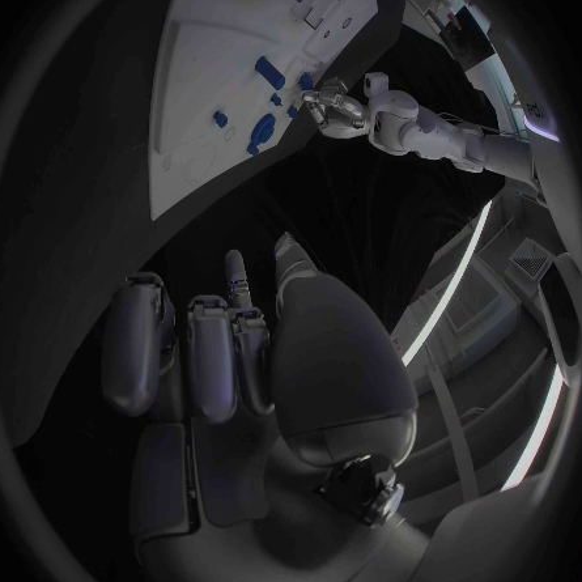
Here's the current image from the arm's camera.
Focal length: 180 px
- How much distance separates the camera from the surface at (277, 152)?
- 52.0cm.
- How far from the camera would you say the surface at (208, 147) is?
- I'd say 21.0cm.
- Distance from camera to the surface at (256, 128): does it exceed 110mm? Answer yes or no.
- Yes.
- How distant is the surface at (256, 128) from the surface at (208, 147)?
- Best guess: 11.6cm.
